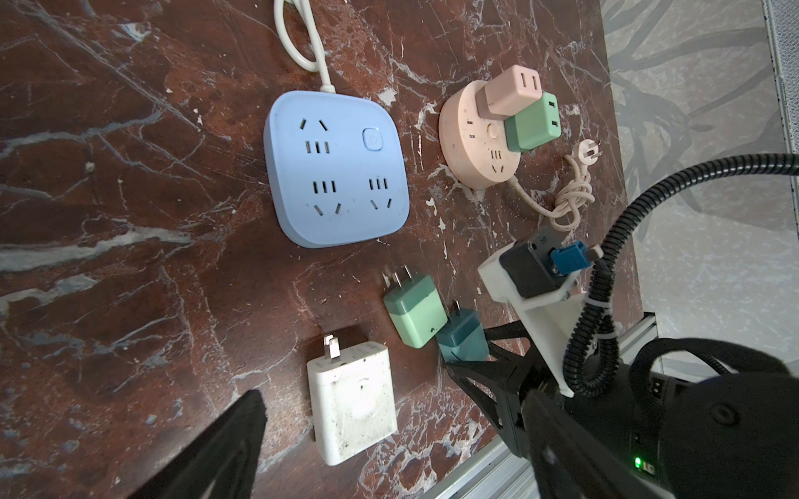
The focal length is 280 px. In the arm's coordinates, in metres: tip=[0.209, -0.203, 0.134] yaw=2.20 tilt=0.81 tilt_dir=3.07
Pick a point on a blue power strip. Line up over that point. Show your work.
Blue power strip: pixel (337, 168)
Spot straight below the gripper: (293, 346)
Offset right in the image ≈ 0.016 m
Offset up in the image ≈ 0.114 m
Image right, in the arm's axes = (cos(yaw), sin(yaw)) = (cos(2.20), sin(2.20)) = (-0.589, 0.808)
Image up, in the arm's axes = (-sin(yaw), cos(yaw)) = (-0.808, -0.589)
Move = offset right × image right + offset up × image up = 0.016 × (-0.589, 0.808) + 0.114 × (-0.808, -0.589) = (-0.102, -0.054) m
Target = tip + move = (0.209, -0.203) + (-0.102, -0.054) = (0.107, -0.257) m
Distance to move = √((-0.102)² + (-0.054)²) = 0.115 m
Already lined up (within 0.02 m)? 0.115 ≥ 0.02, so no
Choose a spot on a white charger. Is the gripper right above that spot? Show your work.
White charger: pixel (352, 402)
Spot straight below the gripper: (293, 346)
Offset right in the image ≈ 0.031 m
Offset up in the image ≈ -0.032 m
Image right, in the arm's axes = (cos(yaw), sin(yaw)) = (cos(2.20), sin(2.20)) = (-0.589, 0.808)
Image up, in the arm's axes = (-sin(yaw), cos(yaw)) = (-0.808, -0.589)
Move = offset right × image right + offset up × image up = 0.031 × (-0.589, 0.808) + (-0.032) × (-0.808, -0.589) = (0.008, 0.044) m
Target = tip + move = (0.209, -0.203) + (0.008, 0.044) = (0.217, -0.159) m
Distance to move = √(0.008² + 0.044²) = 0.045 m
Lined up (within 0.02 m)? 0.045 ≥ 0.02, so no
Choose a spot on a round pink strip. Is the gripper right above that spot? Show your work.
Round pink strip: pixel (480, 142)
Spot straight below the gripper: (293, 346)
Offset right in the image ≈ 0.165 m
Offset up in the image ≈ 0.172 m
Image right, in the arm's axes = (cos(yaw), sin(yaw)) = (cos(2.20), sin(2.20)) = (-0.589, 0.808)
Image up, in the arm's axes = (-sin(yaw), cos(yaw)) = (-0.808, -0.589)
Move = offset right × image right + offset up × image up = 0.165 × (-0.589, 0.808) + 0.172 × (-0.808, -0.589) = (-0.236, 0.032) m
Target = tip + move = (0.209, -0.203) + (-0.236, 0.032) = (-0.027, -0.171) m
Distance to move = √((-0.236)² + 0.032²) = 0.238 m
Lined up (within 0.02 m)? 0.238 ≥ 0.02, so no
